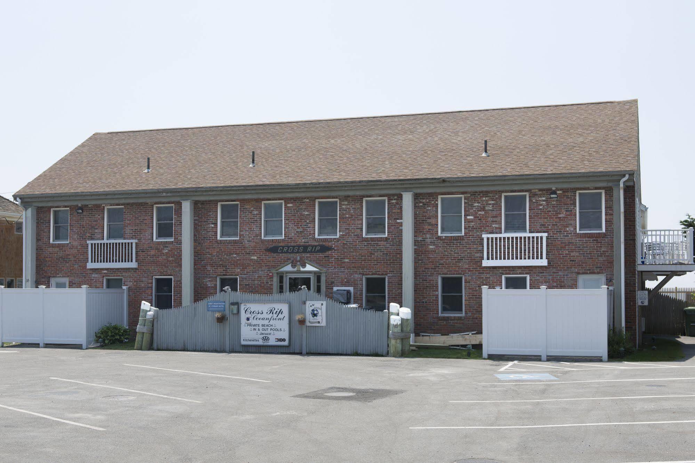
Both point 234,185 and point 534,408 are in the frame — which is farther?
point 234,185

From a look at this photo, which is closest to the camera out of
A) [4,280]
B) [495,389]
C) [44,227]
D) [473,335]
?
[495,389]

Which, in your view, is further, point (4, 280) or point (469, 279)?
point (4, 280)

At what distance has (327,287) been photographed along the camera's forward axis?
85.6 ft

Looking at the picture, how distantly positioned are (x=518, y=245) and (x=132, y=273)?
1364 cm

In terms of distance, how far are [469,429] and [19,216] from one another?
119 ft

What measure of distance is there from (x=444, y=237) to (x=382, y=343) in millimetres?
4893

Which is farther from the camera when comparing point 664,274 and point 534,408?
point 664,274

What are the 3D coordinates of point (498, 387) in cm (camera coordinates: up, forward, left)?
(-306, 1527, -297)

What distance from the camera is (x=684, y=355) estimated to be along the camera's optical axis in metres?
22.2

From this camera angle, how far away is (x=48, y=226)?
29047 millimetres

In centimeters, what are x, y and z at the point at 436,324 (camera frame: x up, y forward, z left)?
(-301, 2509, -289)

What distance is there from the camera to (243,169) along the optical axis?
27594 mm

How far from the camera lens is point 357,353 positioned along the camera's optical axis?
872 inches

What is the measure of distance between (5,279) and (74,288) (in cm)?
1579

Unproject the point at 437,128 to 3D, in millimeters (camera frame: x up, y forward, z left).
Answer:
(3805, 28781, -3335)

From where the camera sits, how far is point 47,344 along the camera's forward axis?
25.4 meters

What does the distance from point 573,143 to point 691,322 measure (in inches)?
405

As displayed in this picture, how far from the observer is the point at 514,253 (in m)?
24.4

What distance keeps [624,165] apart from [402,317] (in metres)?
8.06

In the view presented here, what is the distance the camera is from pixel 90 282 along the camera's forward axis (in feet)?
93.3

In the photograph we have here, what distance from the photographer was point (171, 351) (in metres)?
23.5

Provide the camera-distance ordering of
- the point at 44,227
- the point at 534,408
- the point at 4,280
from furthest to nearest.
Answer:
1. the point at 4,280
2. the point at 44,227
3. the point at 534,408
